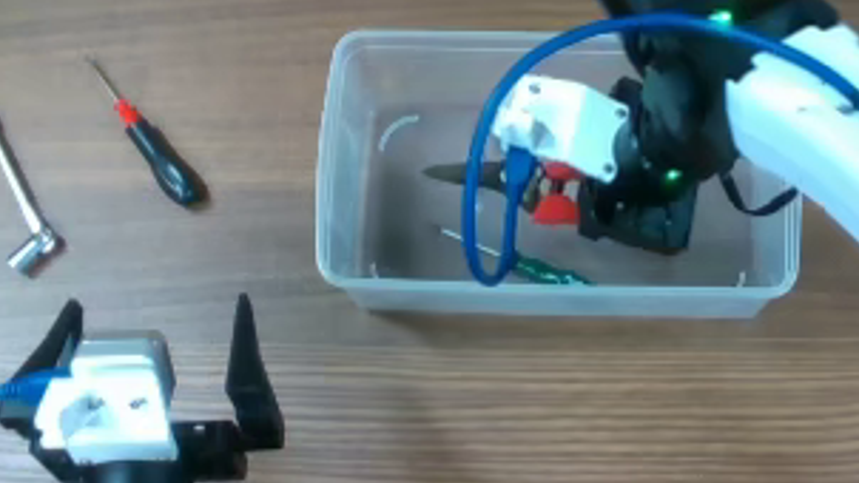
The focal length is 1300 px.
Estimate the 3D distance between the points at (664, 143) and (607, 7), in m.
0.082
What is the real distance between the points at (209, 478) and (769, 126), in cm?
37.4
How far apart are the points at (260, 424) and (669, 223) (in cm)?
26.6
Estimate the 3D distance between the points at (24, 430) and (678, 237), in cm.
38.6
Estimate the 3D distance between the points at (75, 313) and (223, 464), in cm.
13.2
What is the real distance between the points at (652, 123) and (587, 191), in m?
0.075
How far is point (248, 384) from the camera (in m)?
0.699
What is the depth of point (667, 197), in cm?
76.9
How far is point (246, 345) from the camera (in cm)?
72.2
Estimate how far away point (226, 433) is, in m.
0.691
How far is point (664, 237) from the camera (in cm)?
77.5
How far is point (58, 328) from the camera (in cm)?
73.0
